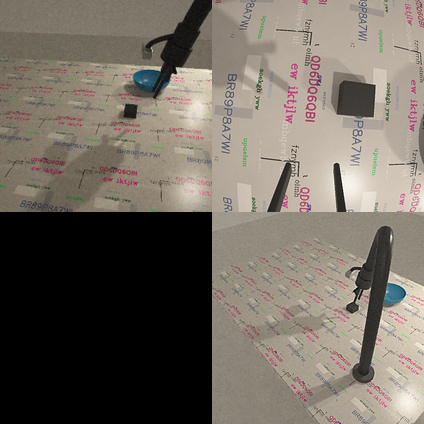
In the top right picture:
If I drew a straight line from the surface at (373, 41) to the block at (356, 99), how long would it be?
About 12.2 cm
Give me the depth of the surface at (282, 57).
About 27.2 cm
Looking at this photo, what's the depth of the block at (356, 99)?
About 24.2 cm
